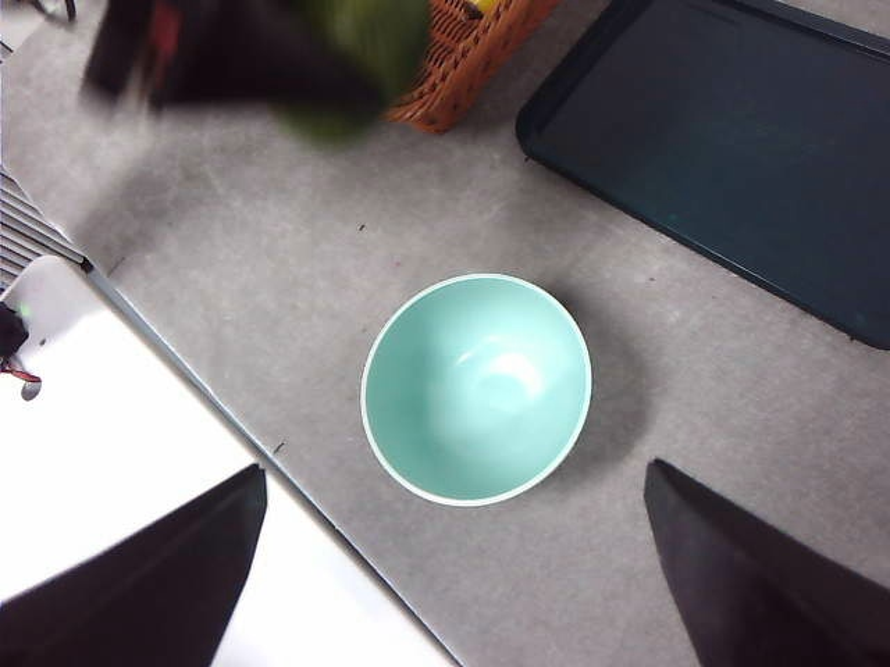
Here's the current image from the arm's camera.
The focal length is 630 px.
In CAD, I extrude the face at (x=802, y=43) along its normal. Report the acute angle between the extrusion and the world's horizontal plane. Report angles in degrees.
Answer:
88 degrees.
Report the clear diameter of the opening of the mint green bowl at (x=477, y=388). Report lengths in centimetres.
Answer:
11 centimetres.
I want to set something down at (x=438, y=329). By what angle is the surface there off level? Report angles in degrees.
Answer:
68 degrees.
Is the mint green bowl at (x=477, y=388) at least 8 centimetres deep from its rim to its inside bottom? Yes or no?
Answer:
No.
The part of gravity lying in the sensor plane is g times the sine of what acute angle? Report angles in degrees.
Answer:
27 degrees.
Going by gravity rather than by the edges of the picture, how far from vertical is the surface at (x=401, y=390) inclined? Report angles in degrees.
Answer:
19 degrees.
